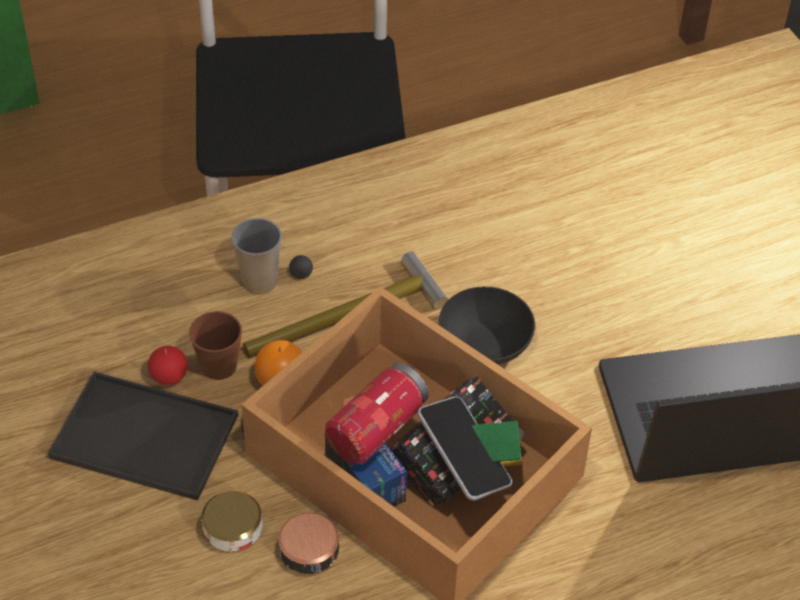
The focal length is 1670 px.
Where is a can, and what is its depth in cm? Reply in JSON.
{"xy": [308, 543], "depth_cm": 233.5}
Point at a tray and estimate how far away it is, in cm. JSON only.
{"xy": [144, 435], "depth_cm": 249.0}
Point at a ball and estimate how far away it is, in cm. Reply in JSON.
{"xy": [301, 267], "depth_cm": 267.3}
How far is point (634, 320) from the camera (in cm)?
265.8
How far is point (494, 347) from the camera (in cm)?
261.1
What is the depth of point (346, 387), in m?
2.556
